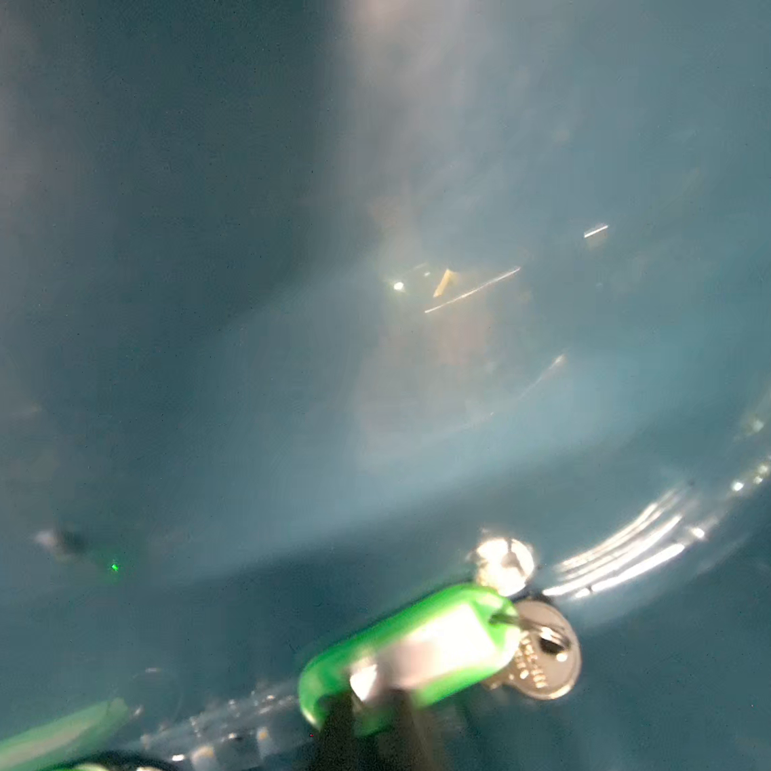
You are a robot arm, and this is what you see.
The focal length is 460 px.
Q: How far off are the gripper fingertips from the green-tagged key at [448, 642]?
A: 0.7 inches
